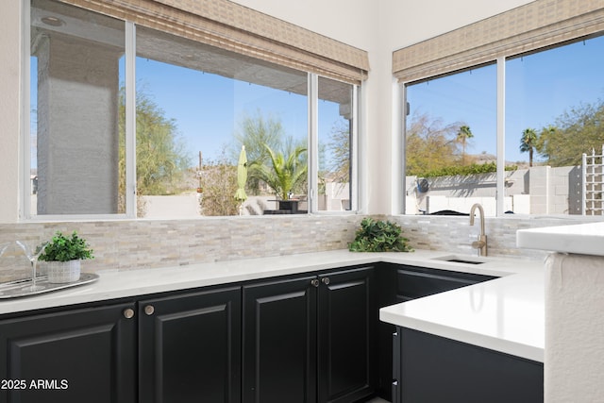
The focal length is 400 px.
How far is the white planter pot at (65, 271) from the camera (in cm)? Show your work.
Endpoints: (46, 273), (81, 270)
True span ≈ 14.8 cm
Span in pixels = sqrt((81 - 46)^2 + (273 - 270)^2) = 35 px
Distance = focal length * true span / span in pixels = 400 * 14.8 / 35 = 169.1 cm
